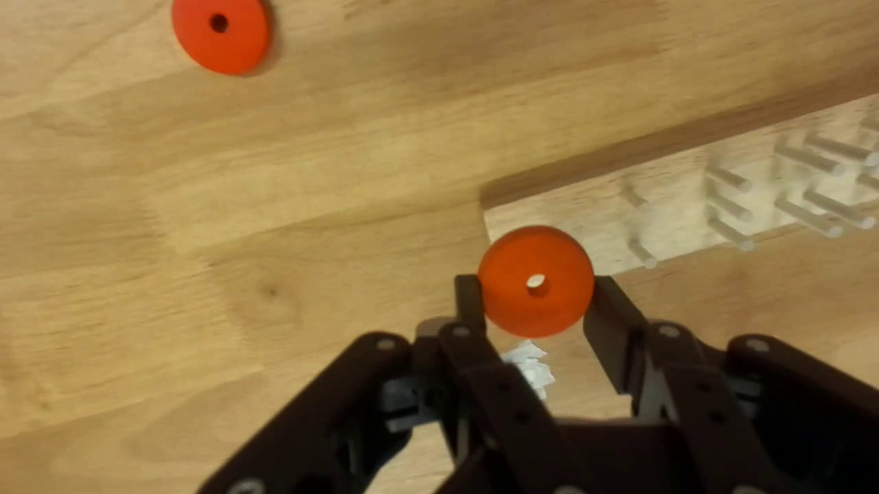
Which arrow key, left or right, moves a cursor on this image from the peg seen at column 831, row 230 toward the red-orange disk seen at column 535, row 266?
Left.
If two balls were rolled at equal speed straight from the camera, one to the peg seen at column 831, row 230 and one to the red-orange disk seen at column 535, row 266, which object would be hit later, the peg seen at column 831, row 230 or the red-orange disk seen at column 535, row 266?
The peg.
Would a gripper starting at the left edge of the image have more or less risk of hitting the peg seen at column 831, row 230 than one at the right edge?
Less.
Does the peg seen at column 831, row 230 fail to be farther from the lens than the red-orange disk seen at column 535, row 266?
No.
